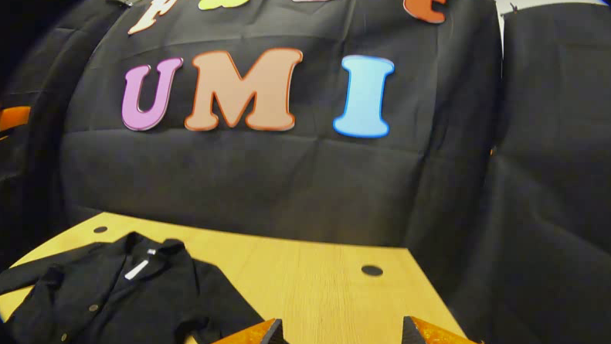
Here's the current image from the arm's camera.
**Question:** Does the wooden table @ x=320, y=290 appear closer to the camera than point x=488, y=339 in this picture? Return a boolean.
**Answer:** true

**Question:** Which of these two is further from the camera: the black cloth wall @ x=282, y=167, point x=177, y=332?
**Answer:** the black cloth wall @ x=282, y=167

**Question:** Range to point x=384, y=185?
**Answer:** 31.7 inches

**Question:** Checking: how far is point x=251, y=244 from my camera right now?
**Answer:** 25.6 inches

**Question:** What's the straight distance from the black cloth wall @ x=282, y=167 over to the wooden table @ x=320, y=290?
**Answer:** 19.2 inches

